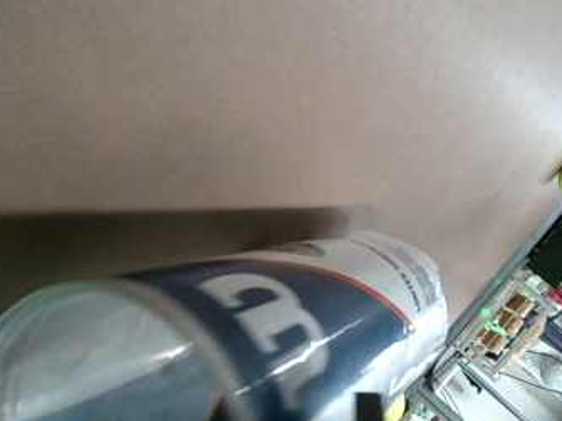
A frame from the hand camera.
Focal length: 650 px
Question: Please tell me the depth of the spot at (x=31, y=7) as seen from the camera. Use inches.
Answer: The estimated depth of the spot at (x=31, y=7) from the camera is 4.2 in.

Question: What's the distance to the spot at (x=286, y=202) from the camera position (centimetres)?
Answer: From the lens, the spot at (x=286, y=202) is about 23.8 cm away.

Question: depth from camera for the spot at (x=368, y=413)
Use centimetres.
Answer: The depth of the spot at (x=368, y=413) is 14.7 cm.

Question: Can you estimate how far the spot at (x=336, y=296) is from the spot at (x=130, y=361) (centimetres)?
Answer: The estimated distance from the spot at (x=336, y=296) to the spot at (x=130, y=361) is 5.4 cm.

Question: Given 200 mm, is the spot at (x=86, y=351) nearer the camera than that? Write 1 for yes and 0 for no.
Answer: 1

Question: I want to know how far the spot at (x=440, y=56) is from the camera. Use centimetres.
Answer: The estimated depth of the spot at (x=440, y=56) from the camera is 25.6 cm.

